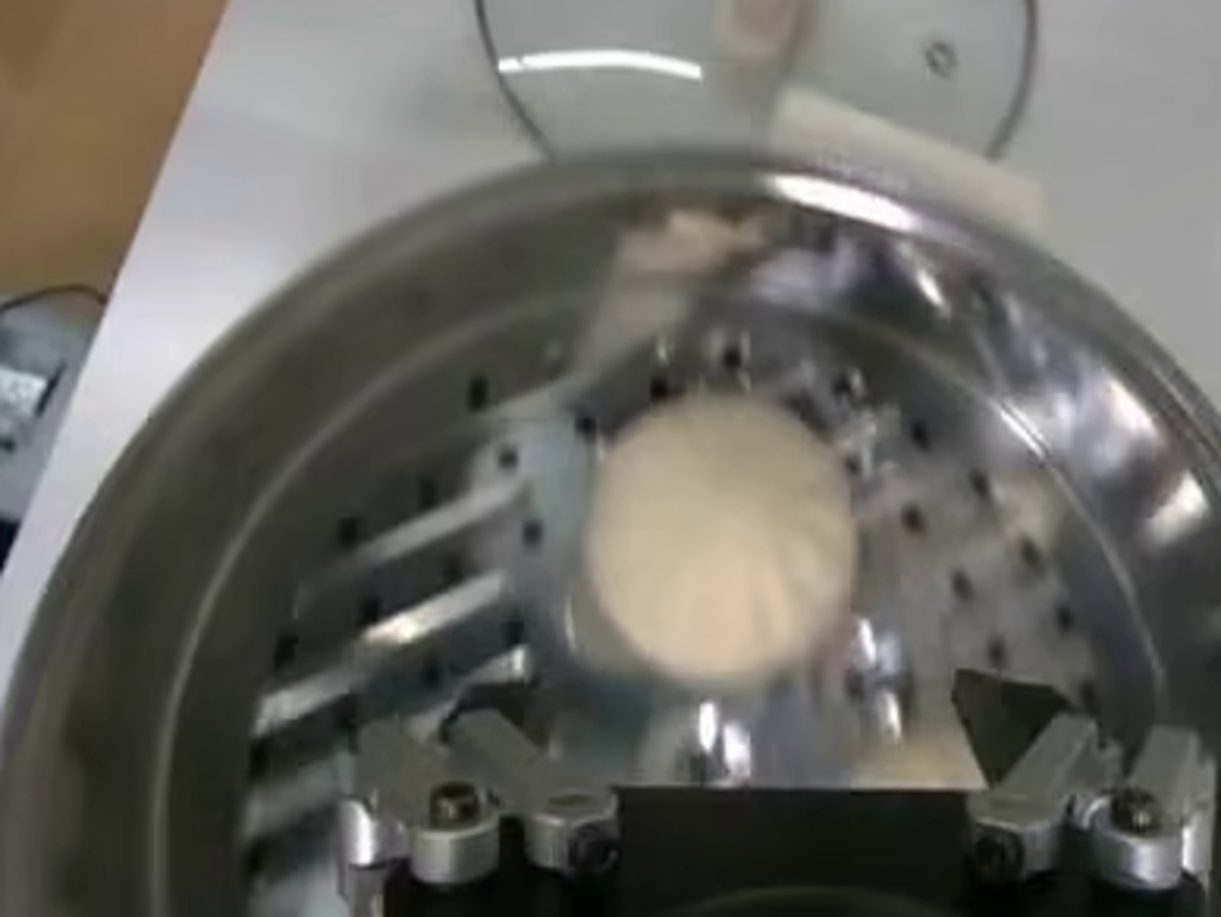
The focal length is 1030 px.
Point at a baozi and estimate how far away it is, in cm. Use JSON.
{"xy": [717, 532], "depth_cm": 26.2}
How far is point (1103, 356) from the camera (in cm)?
25.9
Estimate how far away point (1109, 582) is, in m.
0.285
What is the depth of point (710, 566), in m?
0.262
